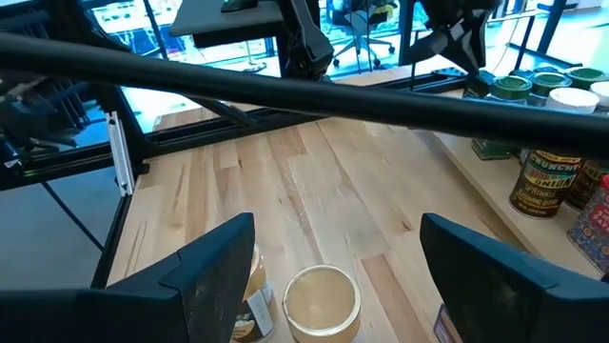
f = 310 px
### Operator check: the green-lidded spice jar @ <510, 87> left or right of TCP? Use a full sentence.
Aligning the TCP with the green-lidded spice jar @ <510, 87> requires a shift to the right.

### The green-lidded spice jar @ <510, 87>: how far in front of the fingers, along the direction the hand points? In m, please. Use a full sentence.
Only counting the approach direction, the green-lidded spice jar @ <510, 87> is forward of the fingertip plane by 0.301m.

